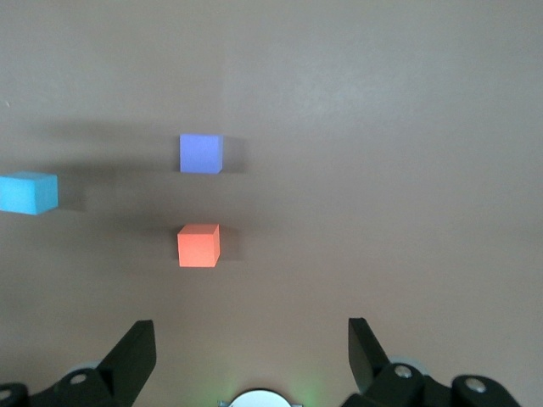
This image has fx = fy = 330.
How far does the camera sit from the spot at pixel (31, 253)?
64.0 centimetres
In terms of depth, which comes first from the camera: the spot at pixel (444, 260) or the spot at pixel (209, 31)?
the spot at pixel (209, 31)
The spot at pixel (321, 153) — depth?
58.5 centimetres
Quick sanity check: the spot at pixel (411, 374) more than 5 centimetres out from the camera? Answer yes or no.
yes
